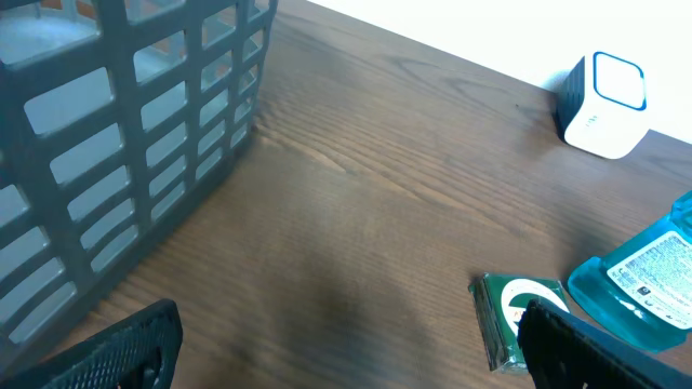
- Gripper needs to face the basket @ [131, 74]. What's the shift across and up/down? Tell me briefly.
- 0.073 m to the left and 0.057 m up, roughly.
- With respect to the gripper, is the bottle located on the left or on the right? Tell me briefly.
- Right, no doubt.
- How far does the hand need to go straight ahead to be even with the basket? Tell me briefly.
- Approx. 0.054 m.
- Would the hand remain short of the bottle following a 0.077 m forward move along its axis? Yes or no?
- yes
